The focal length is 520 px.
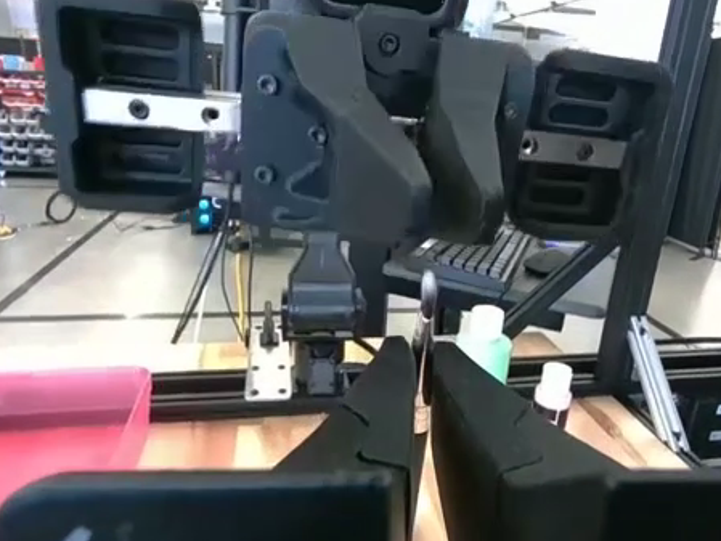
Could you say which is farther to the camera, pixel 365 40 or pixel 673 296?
pixel 673 296

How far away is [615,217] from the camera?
0.182 m

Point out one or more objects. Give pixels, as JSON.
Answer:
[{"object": "thin brush", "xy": [424, 339]}]

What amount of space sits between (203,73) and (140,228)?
4257mm

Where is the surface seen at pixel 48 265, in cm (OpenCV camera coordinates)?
(-194.0, -3.0, 325.8)

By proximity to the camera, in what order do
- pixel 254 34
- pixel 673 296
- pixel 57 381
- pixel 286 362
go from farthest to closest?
pixel 673 296 → pixel 286 362 → pixel 57 381 → pixel 254 34

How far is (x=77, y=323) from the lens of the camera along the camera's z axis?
2.547 metres

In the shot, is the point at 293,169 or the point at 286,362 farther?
the point at 286,362

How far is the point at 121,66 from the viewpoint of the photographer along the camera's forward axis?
0.153 metres

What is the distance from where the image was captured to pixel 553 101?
0.169 m

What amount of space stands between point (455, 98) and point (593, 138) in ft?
0.219

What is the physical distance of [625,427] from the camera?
22.61 inches

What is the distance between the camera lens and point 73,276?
3.084m

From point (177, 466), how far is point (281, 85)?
1.456ft

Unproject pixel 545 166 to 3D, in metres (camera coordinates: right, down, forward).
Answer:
(0.065, -0.037, 0.181)

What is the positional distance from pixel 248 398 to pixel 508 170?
1.533 ft

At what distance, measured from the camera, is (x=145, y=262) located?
3.389 m

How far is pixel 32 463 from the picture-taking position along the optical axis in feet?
1.575
